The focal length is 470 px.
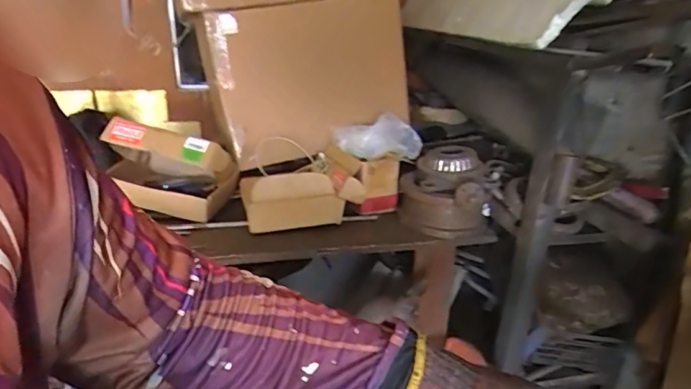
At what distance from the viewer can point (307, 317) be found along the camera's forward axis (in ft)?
1.187

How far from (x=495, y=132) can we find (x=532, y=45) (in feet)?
1.941

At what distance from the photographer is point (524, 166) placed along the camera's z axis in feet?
4.779

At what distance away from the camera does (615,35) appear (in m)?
0.960

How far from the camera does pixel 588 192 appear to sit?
1137 millimetres

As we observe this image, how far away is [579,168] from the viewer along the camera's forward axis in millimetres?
1297

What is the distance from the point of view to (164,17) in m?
1.771

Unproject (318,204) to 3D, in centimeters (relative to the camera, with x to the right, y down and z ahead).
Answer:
(-6.3, 2.4, 110.8)

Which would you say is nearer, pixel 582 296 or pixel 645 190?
pixel 645 190

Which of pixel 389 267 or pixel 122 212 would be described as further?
pixel 389 267

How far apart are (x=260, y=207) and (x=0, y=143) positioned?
37.67 inches

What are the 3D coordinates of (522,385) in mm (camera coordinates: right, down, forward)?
(134, 144, 358)

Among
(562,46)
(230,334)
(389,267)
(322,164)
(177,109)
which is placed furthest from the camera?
(177,109)

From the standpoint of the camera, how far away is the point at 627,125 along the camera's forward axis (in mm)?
1258

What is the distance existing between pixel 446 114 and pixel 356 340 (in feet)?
5.175

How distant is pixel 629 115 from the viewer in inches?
48.33

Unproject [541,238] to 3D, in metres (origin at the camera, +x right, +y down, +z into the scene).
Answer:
(0.453, 0.101, 1.095)

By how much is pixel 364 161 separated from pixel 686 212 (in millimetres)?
693

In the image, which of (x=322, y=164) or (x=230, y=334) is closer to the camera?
(x=230, y=334)

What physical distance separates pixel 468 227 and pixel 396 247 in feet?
0.587

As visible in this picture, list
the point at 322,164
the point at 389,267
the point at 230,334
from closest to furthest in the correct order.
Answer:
the point at 230,334
the point at 322,164
the point at 389,267

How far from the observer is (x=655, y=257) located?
3.774 feet

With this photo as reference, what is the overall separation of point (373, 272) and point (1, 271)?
1.285 meters
